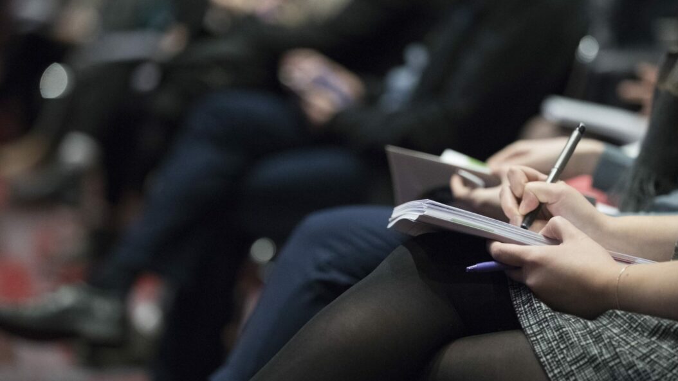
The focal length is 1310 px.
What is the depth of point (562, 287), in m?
1.214
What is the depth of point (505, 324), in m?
1.262
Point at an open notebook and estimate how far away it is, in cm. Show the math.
Position in the image: (470, 225)
Edge pixels: (393, 212), (653, 261)
Apparent size = √((653 - 393)² + (261 - 212)²) = 265 px
Real size ≈ 25.0 cm
Distance from the camera = focal length × real size / apparent size = 1310 × 25.0 / 265 = 123.6 cm
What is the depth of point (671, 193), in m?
1.546
